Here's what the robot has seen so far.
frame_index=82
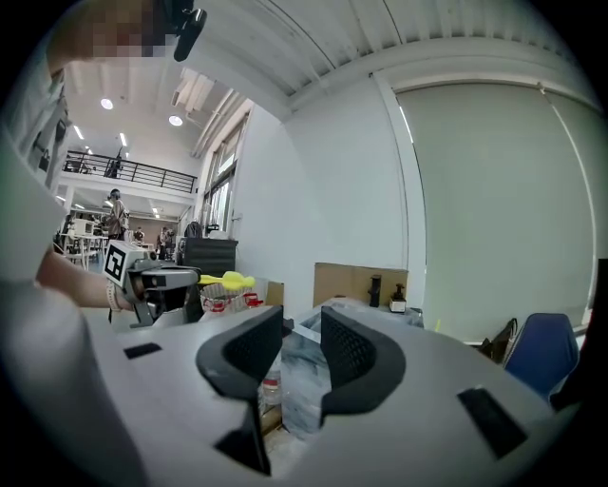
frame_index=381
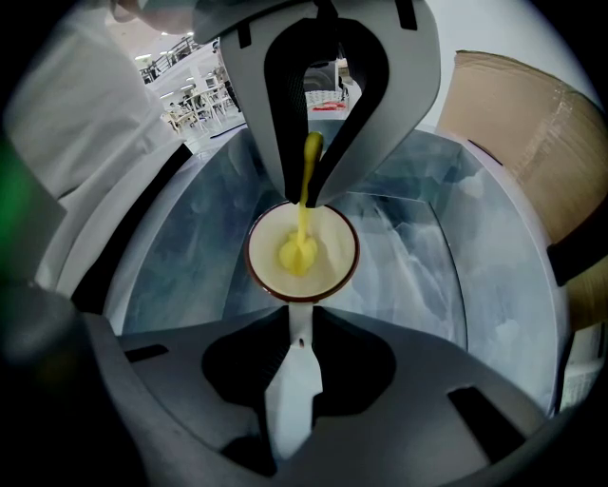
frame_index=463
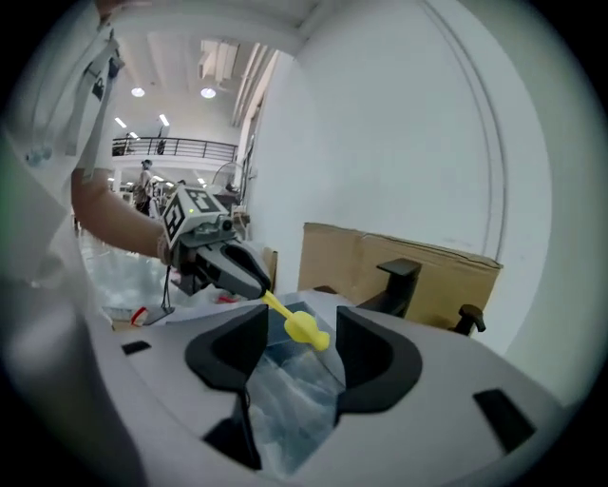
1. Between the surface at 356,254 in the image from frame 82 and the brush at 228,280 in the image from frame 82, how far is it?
Around 82 centimeters, point to point.
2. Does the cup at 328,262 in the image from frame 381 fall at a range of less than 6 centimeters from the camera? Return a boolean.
False
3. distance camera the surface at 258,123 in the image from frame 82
Around 200 centimeters.
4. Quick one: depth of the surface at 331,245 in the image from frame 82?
Roughly 102 centimeters.
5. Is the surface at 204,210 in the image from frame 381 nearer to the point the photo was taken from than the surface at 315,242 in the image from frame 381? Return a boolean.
False
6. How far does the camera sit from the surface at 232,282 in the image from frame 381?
It's 18 centimeters away.
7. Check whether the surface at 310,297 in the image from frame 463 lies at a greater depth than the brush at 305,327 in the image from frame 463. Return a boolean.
True
